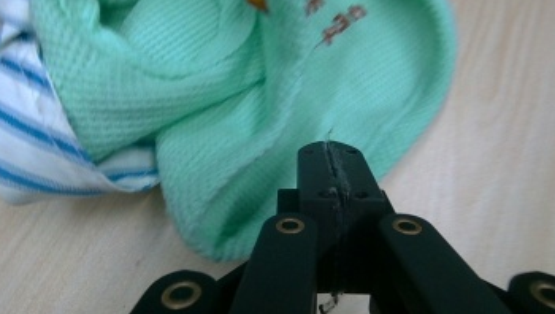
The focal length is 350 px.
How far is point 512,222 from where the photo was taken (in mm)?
133

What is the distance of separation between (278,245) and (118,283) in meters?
0.081

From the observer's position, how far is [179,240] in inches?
4.87

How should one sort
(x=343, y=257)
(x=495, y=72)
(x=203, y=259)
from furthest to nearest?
1. (x=495, y=72)
2. (x=203, y=259)
3. (x=343, y=257)

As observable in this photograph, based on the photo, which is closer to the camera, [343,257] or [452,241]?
[343,257]

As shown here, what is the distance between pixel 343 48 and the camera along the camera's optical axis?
155mm

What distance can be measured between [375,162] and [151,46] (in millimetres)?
94

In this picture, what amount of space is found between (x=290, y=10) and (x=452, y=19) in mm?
87

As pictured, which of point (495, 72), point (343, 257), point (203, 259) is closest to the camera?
point (343, 257)

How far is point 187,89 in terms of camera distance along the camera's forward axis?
118 millimetres

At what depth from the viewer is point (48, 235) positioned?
12.2 centimetres

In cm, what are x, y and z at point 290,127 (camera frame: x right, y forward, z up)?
(0.5, 13.3, 1.1)

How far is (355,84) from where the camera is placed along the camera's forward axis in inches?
5.87

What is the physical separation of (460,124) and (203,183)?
11.2 cm

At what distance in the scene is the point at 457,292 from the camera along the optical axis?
0.164ft

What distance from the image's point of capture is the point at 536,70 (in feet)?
0.520

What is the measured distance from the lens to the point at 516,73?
0.516 feet

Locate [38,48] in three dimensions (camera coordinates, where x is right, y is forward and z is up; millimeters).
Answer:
(-70, 104, 32)

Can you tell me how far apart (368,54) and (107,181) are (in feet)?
0.388

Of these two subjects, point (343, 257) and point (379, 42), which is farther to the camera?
point (379, 42)

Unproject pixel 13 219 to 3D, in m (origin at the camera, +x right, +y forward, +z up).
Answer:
(-0.090, 0.123, -0.021)

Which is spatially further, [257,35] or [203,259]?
[257,35]

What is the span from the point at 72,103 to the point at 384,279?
9.4cm
